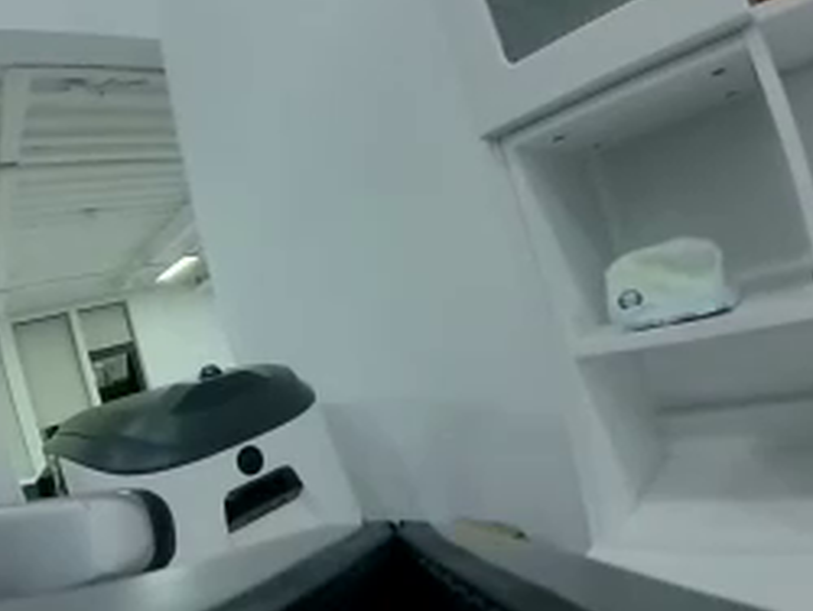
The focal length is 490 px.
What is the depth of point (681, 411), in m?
0.67
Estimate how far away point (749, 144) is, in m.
0.54
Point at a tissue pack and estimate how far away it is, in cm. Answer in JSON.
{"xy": [668, 281], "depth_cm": 46.4}
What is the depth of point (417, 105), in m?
0.91
